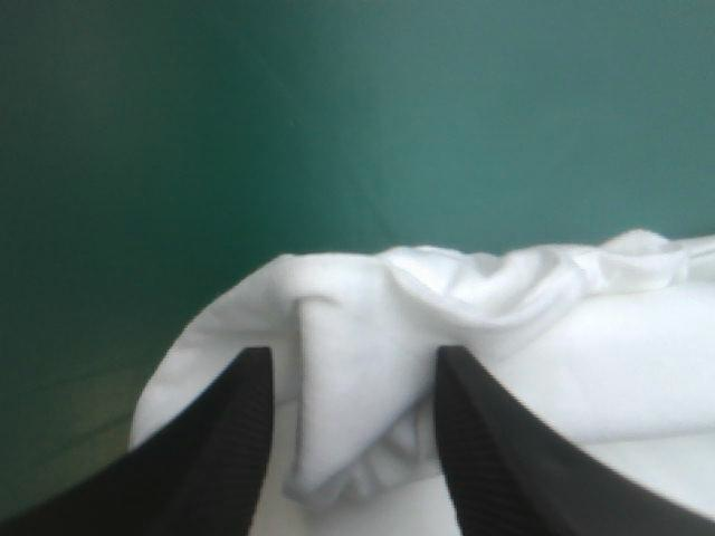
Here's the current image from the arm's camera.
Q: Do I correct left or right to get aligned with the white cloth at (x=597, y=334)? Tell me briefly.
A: From the hand's current position, the white cloth at (x=597, y=334) is to the right.
